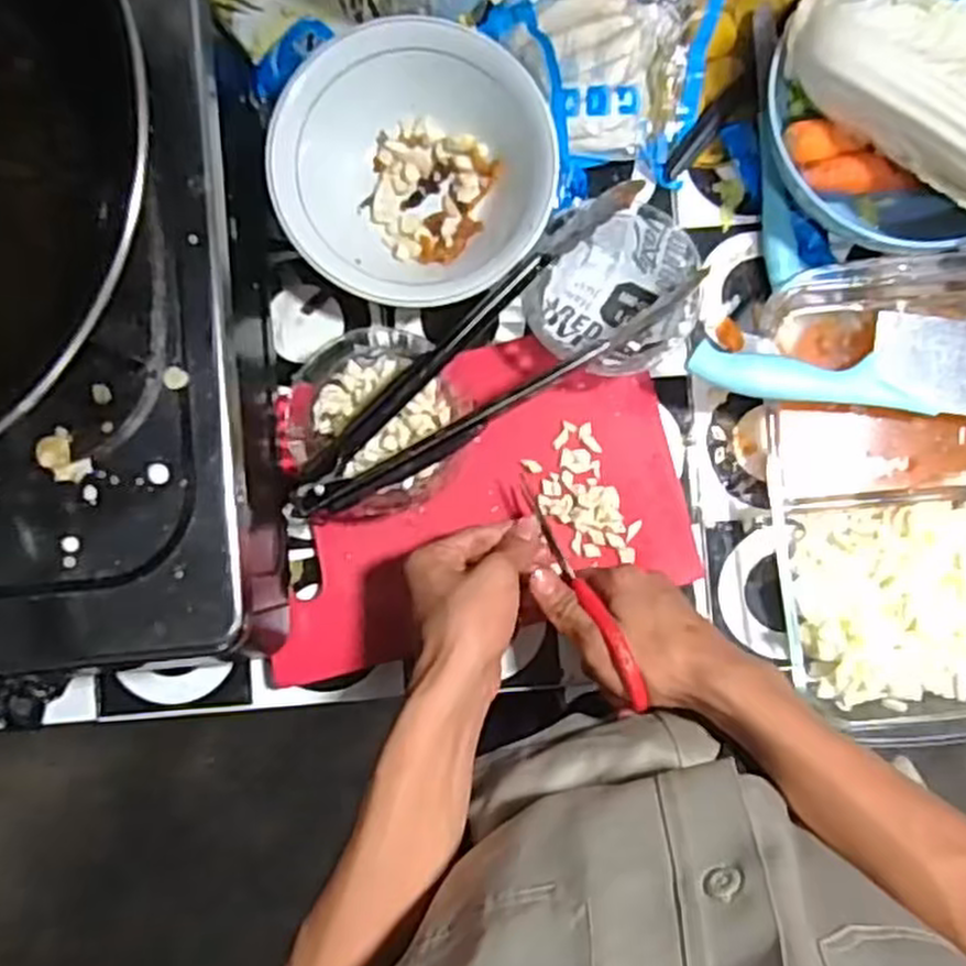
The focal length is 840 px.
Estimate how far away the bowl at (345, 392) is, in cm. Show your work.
Endpoints: (322, 349), (424, 500)
Real size: about 11.1 cm
Size in pixels = sqrt((424 - 322)^2 + (500 - 349)^2) = 182 px
Depth = focal length * real size / size in pixels = 840 * 11.1 / 182 = 51.2 cm
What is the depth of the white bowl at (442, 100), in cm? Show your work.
Endpoints: (265, 163), (559, 163)
Real size: about 18.1 cm
Size in pixels = 559 - 265 = 294 px
Depth = focal length * real size / size in pixels = 840 * 18.1 / 294 = 51.7 cm
